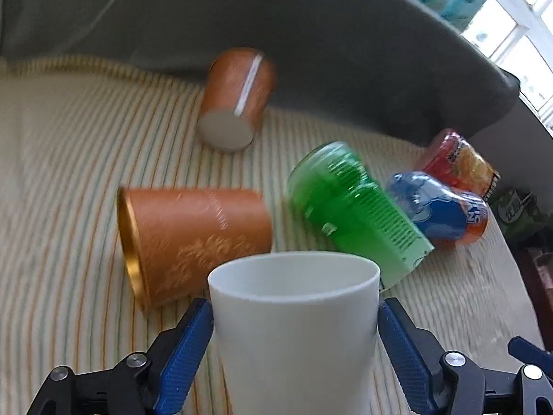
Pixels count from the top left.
[request] Suppose the lens faces north horizontally: is the striped cushion @ (x=66, y=136) more to the west or east of the image centre?
[reply] west
[request] If the white plastic cup @ (x=295, y=317) and the orange cup @ (x=175, y=235) were accidentally swapped, on which side of the orange cup @ (x=175, y=235) would the white plastic cup @ (x=295, y=317) then be, right or left?
[reply] left
[request] Would the lens need a longer focus distance for the orange cup @ (x=175, y=235) than for the white plastic cup @ (x=295, y=317)?
[reply] yes
[request] Which direction, right or left, is a sideways-moving arm going if it passes over the orange cup @ (x=175, y=235) before the white plastic cup @ (x=295, y=317)?
[reply] right
